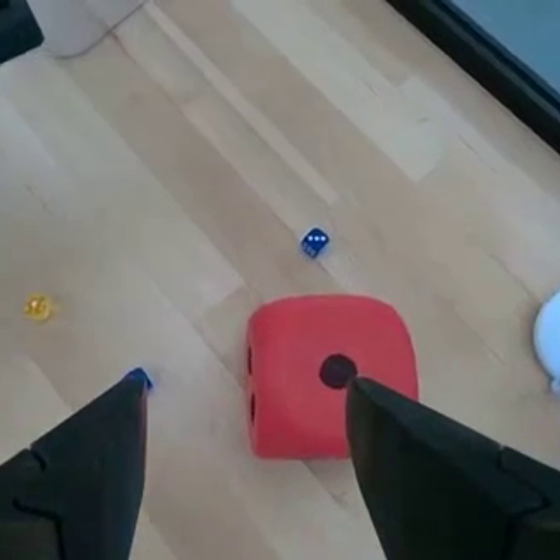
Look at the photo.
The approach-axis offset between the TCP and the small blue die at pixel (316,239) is 265 mm.
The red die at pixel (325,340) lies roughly 176 mm from the fingertips.
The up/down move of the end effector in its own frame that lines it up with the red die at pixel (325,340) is 58 mm down.
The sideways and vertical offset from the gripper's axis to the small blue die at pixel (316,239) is 65 mm to the right and 32 mm down.
